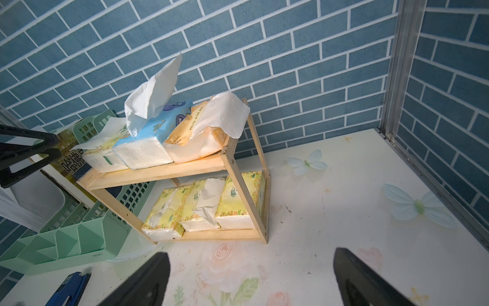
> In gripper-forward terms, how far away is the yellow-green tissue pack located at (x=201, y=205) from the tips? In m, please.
Approximately 0.251 metres.
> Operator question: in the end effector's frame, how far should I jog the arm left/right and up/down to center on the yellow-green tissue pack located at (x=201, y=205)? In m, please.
Go 0.110 metres to the left and 0.184 metres down.
